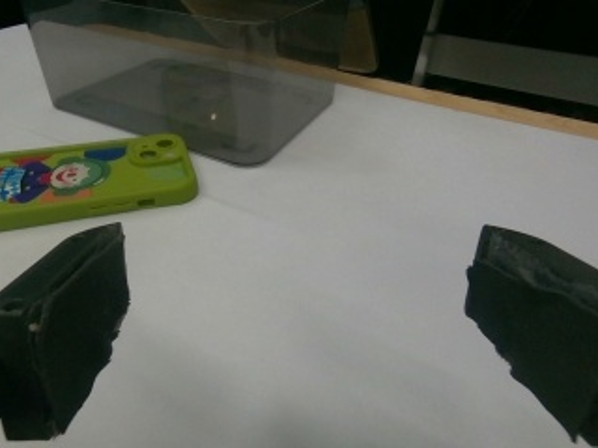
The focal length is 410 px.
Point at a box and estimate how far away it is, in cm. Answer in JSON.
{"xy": [191, 70], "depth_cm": 26.8}
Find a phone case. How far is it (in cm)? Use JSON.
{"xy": [21, 189], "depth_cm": 24.9}
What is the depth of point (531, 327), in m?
0.073
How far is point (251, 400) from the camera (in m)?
0.160
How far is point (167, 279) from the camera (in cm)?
20.9
